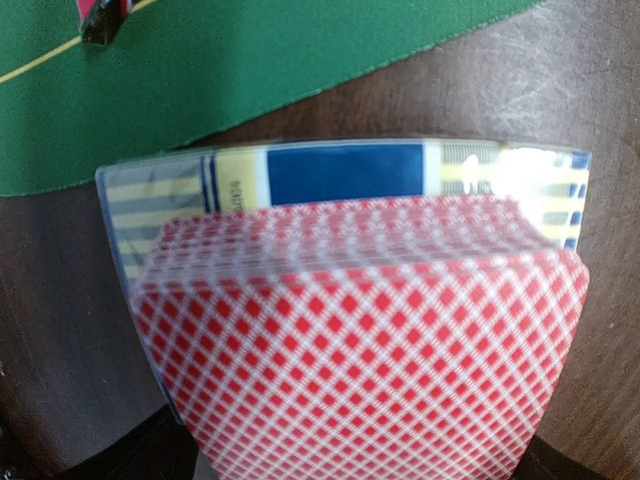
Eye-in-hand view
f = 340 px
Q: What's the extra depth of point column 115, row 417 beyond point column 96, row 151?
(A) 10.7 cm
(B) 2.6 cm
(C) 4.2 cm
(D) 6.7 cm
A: C
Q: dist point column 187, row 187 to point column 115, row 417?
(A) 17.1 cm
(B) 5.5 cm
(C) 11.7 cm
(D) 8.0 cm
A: C
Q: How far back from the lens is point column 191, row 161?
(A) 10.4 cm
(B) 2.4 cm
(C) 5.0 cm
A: C
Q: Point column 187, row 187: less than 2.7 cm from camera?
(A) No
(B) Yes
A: A
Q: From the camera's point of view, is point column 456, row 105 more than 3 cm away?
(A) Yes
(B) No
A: A
